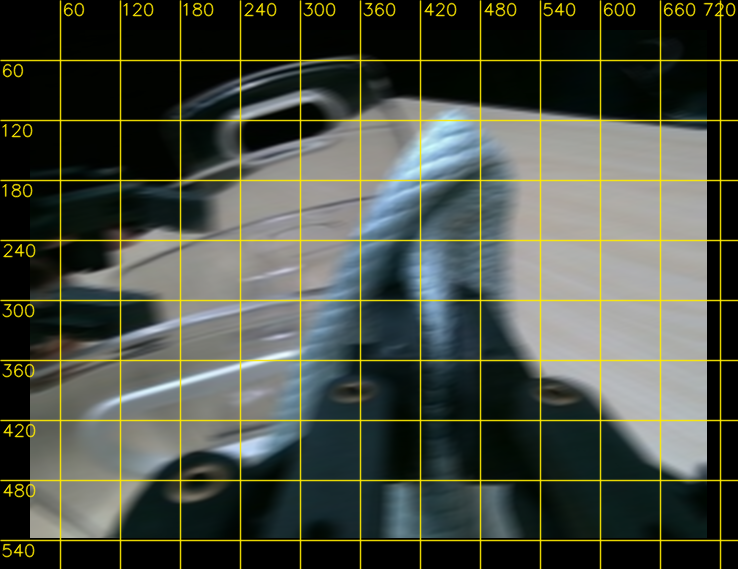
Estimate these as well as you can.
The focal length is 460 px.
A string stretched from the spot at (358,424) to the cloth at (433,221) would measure five centimetres.
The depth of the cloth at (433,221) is nine centimetres.
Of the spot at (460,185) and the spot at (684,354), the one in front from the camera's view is the spot at (460,185).
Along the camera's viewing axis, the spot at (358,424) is six centimetres out.
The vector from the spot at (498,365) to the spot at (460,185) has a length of four centimetres.
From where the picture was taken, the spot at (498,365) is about seven centimetres away.
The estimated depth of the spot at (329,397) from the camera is seven centimetres.
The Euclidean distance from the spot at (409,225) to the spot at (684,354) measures twenty-two centimetres.
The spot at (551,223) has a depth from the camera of thirty-five centimetres.
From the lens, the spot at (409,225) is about nine centimetres away.
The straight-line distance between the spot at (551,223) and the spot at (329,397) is thirty-three centimetres.
